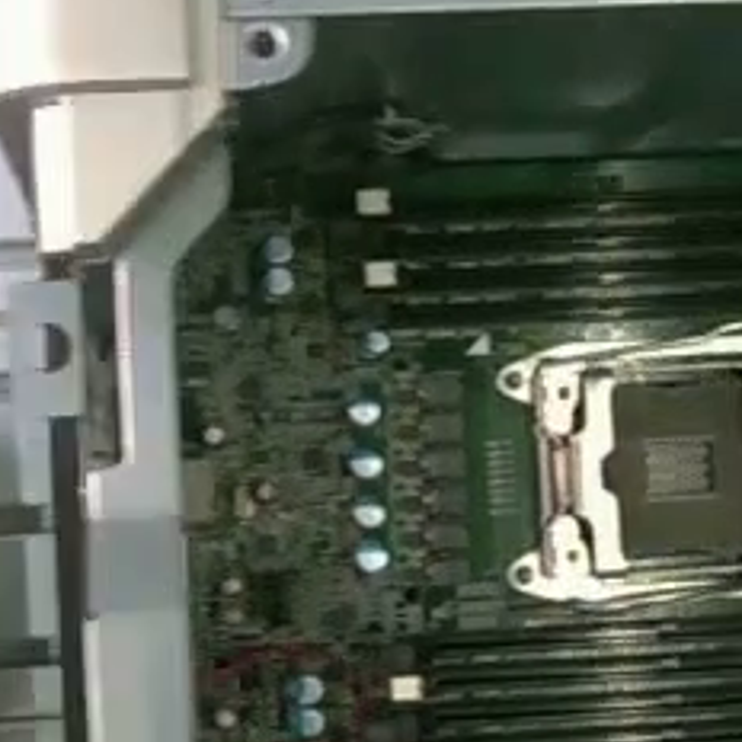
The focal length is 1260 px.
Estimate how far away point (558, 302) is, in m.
0.364
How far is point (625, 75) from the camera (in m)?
0.288
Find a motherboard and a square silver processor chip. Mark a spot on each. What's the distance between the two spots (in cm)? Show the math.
Motherboard: pixel (660, 567), depth ≈ 36.2 cm
Square silver processor chip: pixel (682, 487), depth ≈ 36.3 cm
Offset across the image ≈ 2.4 cm
Depth offset = 36.3 − 36.2 = 0.1 cm
Total distance = √(offset across the image² + depth offset²) = √(2.4² + 0.1²) = 2.4 cm
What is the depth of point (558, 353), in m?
0.364
